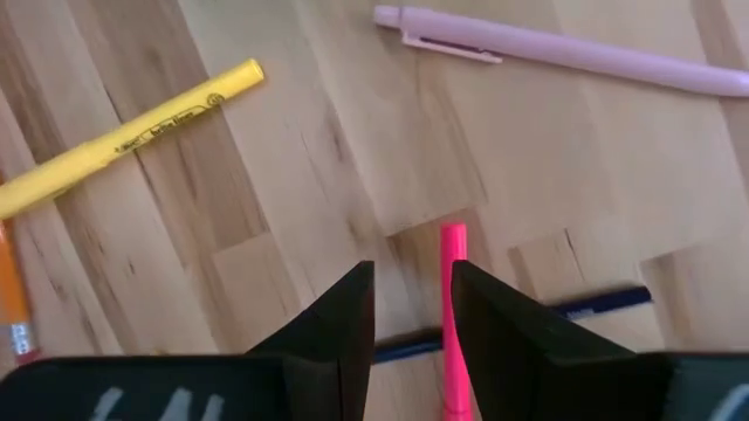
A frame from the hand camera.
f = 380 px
Q1. Do you disagree or agree: the gripper isn't to the right of the orange pencil at x=14, y=303 in the wrist camera image.
A1. Disagree.

Q2. Would pushing the yellow pen at x=53, y=177 toward the gripper mean moving it rightward in the camera's view?
A2. Yes.

Q3. To shift a zoomed-in viewing window from the pale pink pen at x=474, y=39 over to the orange pencil at x=14, y=303, would the window move left or right?
A3. Left.

Q4. If a detector's box for the yellow pen at x=53, y=177 landed squarely on the pale pink pen at x=474, y=39, is the box displaced to the right or left of where it belongs?
A4. Right.

Q5. With a gradient filter shading the upper part of the frame, which of the yellow pen at x=53, y=177 or the orange pencil at x=14, y=303 receives heavier shading?
A5. The yellow pen.

